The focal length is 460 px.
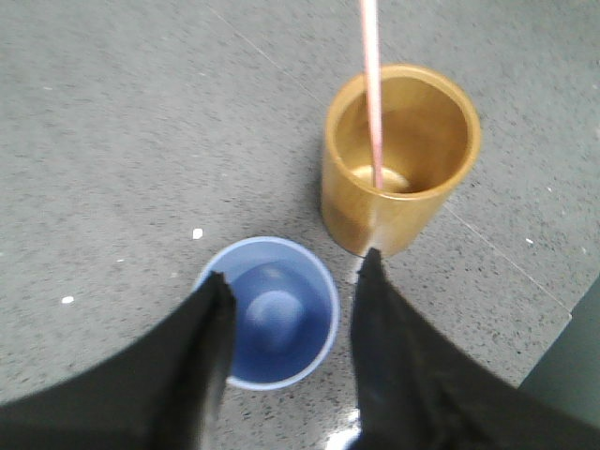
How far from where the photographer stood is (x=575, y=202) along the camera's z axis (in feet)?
1.187

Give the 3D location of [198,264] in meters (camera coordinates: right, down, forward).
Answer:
(-0.078, 0.046, 0.351)

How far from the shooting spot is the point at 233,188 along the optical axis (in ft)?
1.217

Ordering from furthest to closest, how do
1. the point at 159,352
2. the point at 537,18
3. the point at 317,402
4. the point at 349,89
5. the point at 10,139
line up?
the point at 537,18, the point at 10,139, the point at 317,402, the point at 349,89, the point at 159,352

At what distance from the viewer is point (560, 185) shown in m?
0.367

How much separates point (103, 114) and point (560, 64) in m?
0.397

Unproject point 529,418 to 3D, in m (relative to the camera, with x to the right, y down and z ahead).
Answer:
(0.031, 0.030, 0.064)

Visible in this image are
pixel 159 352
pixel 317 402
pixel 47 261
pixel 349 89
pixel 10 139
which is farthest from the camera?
pixel 10 139

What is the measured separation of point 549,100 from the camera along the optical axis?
1.289ft

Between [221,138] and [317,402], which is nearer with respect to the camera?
[317,402]

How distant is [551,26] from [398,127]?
23.1 centimetres

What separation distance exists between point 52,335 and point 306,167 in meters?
0.227

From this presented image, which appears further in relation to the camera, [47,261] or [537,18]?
[537,18]

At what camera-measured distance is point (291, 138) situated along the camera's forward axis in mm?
385

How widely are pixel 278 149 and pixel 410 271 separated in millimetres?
143

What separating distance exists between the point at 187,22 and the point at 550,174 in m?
0.340

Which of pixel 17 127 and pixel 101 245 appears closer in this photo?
pixel 101 245

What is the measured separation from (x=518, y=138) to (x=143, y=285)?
1.053 ft

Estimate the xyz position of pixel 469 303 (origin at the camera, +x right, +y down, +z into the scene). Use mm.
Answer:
(123, 73, 338)

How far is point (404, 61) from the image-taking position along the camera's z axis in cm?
40.9

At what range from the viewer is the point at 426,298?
340 mm

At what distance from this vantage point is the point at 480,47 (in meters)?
0.412

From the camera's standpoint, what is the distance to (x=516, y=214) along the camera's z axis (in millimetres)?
359
